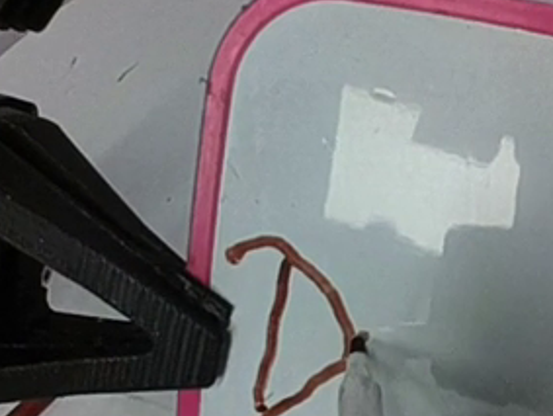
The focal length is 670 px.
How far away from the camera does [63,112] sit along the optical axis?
1.730ft

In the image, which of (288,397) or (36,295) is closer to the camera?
(288,397)

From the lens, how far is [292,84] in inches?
5.20

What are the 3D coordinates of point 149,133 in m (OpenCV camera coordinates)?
(-0.094, -0.055, 0.491)

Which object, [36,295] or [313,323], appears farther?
[36,295]

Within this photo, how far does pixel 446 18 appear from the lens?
117 millimetres

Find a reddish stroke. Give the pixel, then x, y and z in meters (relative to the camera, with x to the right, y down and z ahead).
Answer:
[276,340], at (0.000, 0.029, 0.145)

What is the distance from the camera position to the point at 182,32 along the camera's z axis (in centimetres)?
57.4

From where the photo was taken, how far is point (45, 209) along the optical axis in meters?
0.139

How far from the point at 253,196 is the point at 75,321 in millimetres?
67

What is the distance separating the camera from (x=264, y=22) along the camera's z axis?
0.132 meters

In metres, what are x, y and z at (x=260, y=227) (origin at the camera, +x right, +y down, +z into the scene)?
(-0.003, 0.004, 0.141)

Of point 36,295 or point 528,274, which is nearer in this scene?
point 528,274

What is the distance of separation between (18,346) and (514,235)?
119mm

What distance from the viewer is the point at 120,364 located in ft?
0.482

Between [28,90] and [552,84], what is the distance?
1.715ft

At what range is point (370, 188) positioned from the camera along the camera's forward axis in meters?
0.130
